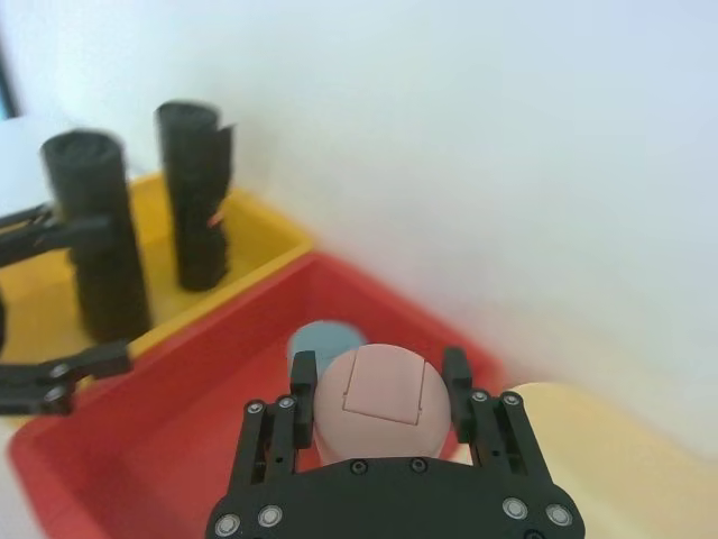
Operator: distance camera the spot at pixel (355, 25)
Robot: approx. 27.1cm
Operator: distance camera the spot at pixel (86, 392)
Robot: approx. 23.9cm
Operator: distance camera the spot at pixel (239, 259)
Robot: approx. 42.0cm
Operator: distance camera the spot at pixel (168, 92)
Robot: approx. 43.7cm
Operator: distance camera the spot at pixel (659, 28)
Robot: approx. 18.2cm
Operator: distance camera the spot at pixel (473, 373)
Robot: approx. 30.7cm
